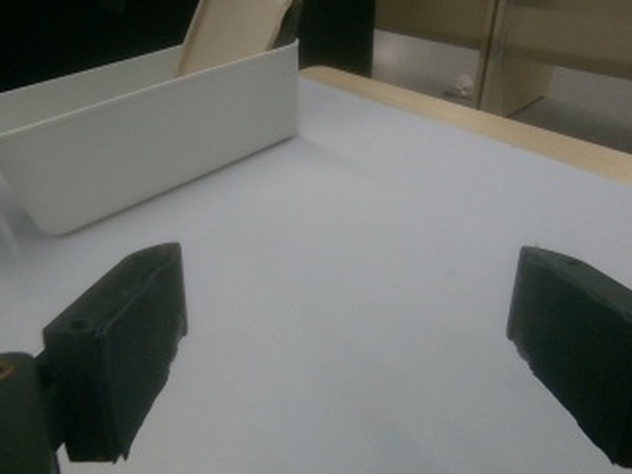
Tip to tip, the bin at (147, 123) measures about 259 mm.
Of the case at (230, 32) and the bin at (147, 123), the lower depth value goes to the bin.
